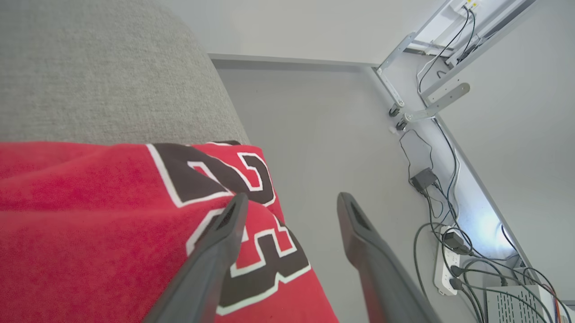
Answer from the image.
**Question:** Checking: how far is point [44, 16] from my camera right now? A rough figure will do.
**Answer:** Maybe 17 centimeters.

